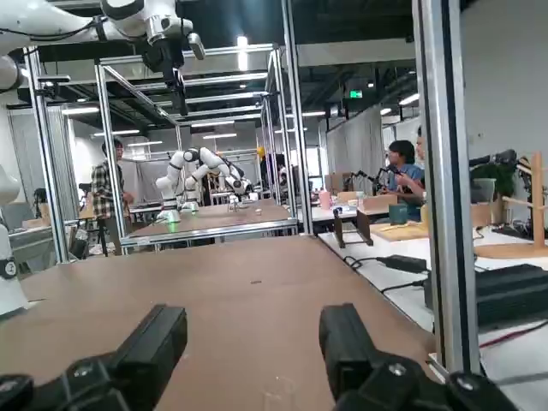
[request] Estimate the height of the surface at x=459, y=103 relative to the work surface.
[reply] ~35.7 centimeters
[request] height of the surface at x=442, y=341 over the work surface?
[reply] ~4.4 centimeters
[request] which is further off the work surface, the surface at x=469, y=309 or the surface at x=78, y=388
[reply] The surface at x=78, y=388
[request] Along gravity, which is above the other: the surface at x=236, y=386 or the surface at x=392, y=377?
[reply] The surface at x=392, y=377
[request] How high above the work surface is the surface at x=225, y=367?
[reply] ~0.0 centimeters
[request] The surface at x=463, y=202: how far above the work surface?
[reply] ~23.5 centimeters
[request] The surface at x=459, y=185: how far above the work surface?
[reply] ~25.7 centimeters
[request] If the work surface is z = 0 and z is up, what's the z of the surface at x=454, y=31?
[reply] ~44.6 centimeters
